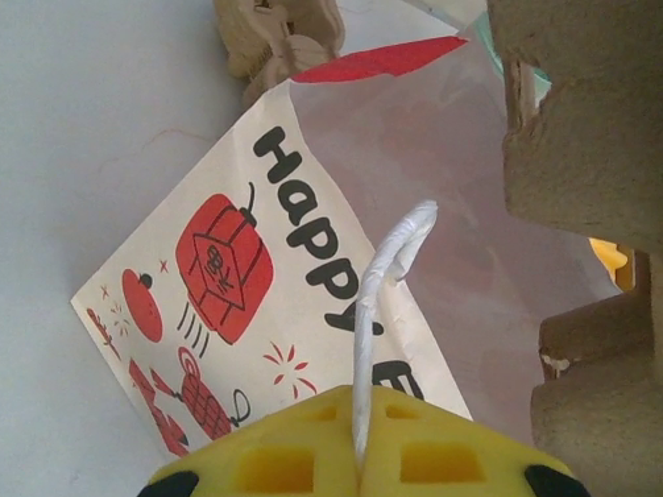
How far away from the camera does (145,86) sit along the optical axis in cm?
41.5

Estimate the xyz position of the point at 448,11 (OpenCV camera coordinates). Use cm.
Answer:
(17.6, -35.7, 75.3)

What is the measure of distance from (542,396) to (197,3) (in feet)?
1.508

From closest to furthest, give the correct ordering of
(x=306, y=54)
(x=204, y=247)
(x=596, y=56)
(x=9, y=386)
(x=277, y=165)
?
(x=596, y=56) < (x=277, y=165) < (x=204, y=247) < (x=9, y=386) < (x=306, y=54)

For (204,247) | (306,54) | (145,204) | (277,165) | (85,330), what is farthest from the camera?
(306,54)

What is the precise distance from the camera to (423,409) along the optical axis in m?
0.081

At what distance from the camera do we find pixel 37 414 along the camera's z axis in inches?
12.15

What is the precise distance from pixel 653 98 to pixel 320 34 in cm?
40.4

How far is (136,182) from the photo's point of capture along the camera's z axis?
386 millimetres

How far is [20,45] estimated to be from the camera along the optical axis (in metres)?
0.368

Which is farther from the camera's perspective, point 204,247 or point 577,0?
point 204,247

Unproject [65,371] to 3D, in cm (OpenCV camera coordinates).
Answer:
(-16.1, 7.4, 32.3)

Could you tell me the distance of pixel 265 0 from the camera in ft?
1.510

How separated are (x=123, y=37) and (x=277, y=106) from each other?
13.18 inches

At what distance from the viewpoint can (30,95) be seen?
0.361 m

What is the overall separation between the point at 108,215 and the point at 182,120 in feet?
0.345

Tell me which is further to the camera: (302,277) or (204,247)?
(204,247)

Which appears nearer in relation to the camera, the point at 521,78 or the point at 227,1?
the point at 521,78

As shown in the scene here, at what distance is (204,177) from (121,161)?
23.2 centimetres

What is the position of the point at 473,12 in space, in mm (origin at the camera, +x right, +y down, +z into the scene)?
(216, -359, 759)

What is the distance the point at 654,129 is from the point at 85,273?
0.339 m

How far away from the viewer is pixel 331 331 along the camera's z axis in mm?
170

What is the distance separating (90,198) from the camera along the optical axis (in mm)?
363
